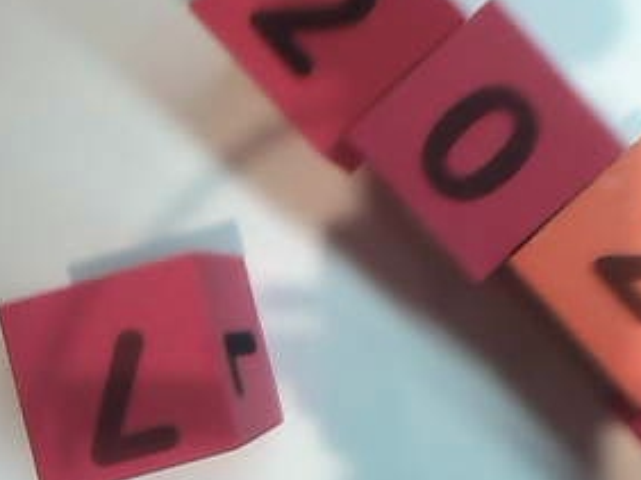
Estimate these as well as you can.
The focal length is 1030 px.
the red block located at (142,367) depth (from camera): 10 inches
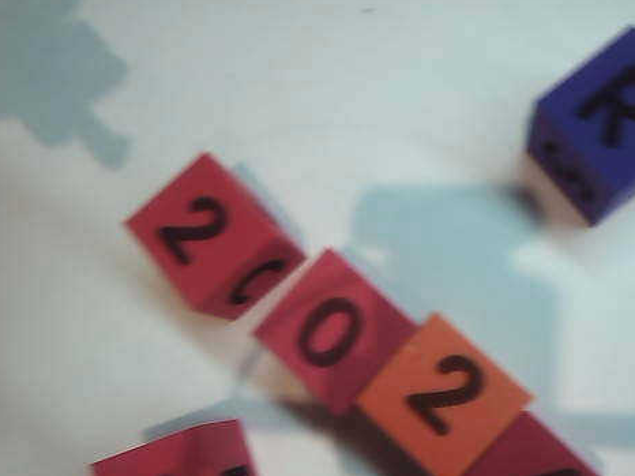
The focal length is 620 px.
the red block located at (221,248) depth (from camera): 10 inches
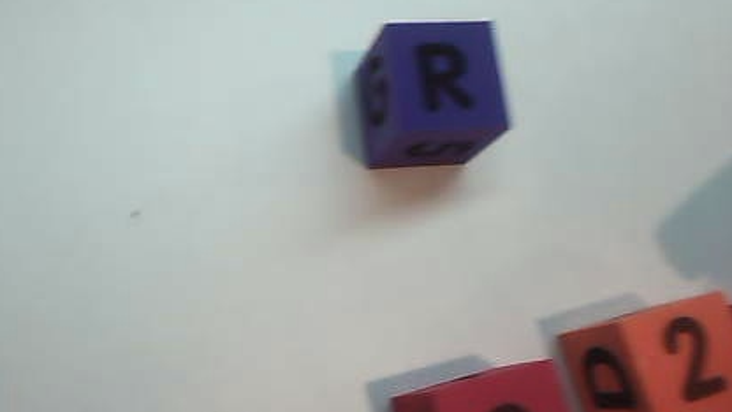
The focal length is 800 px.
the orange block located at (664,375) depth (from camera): 12 inches
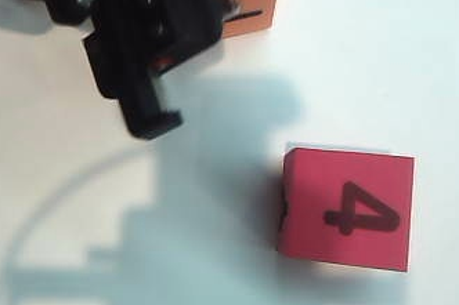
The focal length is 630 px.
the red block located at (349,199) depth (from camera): 11 inches
